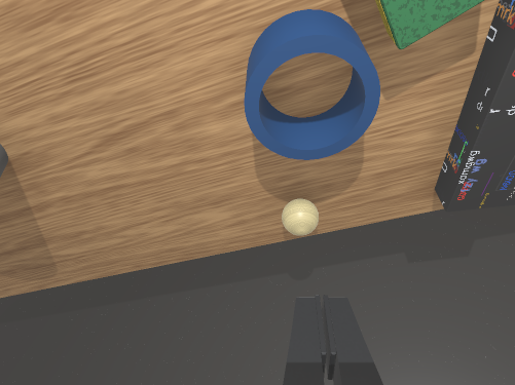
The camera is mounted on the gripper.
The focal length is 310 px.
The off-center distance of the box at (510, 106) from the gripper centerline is 16 cm right.
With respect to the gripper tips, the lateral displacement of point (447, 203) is 16 cm right.
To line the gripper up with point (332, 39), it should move 2 cm right and 6 cm up.
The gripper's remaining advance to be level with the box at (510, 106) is 18 cm.
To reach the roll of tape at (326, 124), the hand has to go right.
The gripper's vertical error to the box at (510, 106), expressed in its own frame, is 2 cm up.
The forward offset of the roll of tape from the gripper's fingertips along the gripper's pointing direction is 20 cm.
